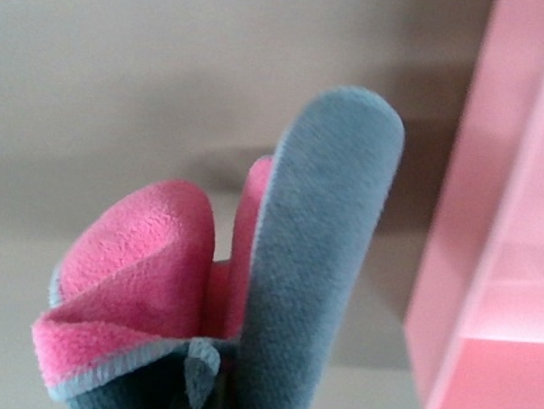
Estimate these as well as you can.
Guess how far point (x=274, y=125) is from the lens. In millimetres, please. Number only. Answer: 353
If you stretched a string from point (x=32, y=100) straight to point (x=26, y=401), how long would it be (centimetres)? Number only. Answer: 31.7
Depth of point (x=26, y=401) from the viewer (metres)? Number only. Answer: 0.485
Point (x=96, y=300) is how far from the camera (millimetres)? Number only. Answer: 157
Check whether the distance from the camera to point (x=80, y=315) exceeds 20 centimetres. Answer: No
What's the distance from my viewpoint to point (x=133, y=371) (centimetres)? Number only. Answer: 13.5
